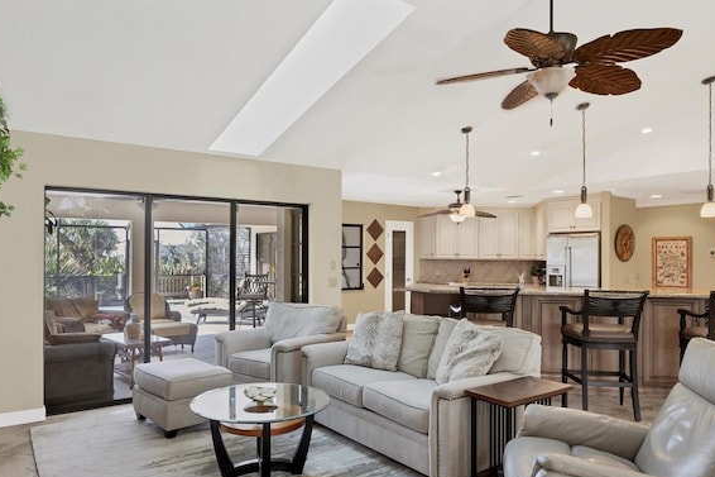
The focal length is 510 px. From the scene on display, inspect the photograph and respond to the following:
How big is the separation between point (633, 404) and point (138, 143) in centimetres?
482

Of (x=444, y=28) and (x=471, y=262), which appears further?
(x=471, y=262)

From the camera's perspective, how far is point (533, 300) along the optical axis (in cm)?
554

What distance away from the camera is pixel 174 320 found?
5.06 meters

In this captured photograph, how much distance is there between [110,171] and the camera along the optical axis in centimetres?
453

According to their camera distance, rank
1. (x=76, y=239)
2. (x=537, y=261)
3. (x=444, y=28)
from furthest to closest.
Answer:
(x=537, y=261), (x=76, y=239), (x=444, y=28)

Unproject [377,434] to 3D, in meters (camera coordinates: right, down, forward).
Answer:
(0.13, 1.27, 3.29)

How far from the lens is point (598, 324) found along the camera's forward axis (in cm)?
488

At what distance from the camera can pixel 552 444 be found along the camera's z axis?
228cm

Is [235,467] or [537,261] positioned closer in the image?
[235,467]

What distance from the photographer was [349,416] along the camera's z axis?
3.54 meters

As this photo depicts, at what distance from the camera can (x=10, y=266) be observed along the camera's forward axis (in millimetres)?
4059

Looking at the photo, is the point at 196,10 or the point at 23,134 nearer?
the point at 196,10

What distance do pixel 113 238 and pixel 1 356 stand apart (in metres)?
1.31

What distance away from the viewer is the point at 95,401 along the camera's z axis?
14.7 ft

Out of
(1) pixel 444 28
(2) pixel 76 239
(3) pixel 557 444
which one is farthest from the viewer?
(2) pixel 76 239

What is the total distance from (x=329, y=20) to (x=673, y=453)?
319 cm

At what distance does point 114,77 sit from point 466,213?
3.57m

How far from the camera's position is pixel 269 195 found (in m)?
5.51

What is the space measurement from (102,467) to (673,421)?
10.4 ft

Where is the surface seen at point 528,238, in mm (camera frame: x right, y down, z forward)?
(3082, 4, 9293)

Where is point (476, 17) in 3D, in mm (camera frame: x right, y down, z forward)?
(825, -1530, 3596)

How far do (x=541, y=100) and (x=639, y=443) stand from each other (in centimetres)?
370
